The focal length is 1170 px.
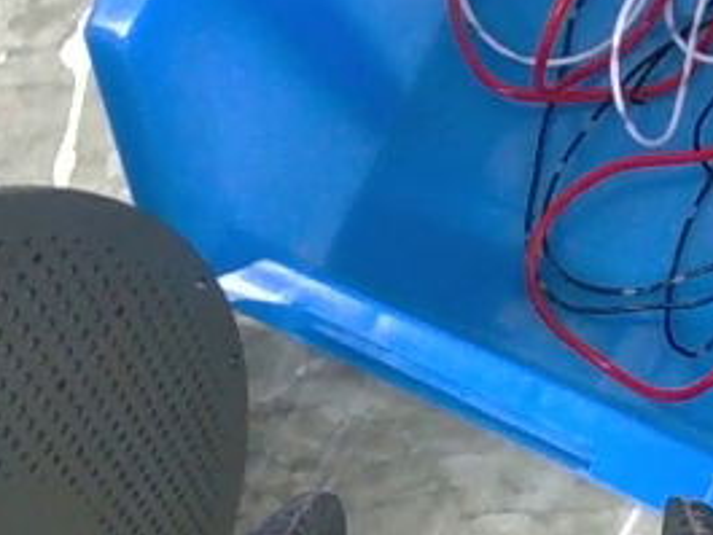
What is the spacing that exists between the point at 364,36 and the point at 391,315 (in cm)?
7.8

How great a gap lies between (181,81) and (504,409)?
0.094 meters

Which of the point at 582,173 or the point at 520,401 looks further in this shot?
the point at 582,173

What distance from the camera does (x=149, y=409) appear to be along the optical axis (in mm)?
239

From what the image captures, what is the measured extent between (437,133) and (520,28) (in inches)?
1.44

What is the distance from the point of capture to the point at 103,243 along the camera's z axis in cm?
21.6

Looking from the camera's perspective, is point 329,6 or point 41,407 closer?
point 41,407

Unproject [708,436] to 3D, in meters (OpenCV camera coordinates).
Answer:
(0.087, 0.042, 0.278)

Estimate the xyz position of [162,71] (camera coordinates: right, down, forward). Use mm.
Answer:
(-36, -37, 240)

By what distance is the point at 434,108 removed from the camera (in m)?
0.325

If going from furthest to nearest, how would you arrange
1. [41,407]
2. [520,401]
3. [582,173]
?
[582,173] → [520,401] → [41,407]

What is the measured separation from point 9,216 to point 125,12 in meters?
0.052

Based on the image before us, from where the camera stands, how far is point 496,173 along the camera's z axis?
0.315 meters

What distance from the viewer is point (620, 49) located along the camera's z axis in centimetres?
29.8

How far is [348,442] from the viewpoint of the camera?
1.038 ft

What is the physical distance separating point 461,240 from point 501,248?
1.1cm

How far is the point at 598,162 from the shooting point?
30.5 centimetres

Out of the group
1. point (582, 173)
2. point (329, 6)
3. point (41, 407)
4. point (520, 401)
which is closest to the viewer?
point (41, 407)

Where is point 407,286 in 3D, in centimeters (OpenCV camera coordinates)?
(1.5, 0.5, 31.7)

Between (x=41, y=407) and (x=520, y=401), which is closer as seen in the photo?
(x=41, y=407)

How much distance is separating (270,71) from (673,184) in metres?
0.106

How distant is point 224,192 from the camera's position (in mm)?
272

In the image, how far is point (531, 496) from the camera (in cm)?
29.5
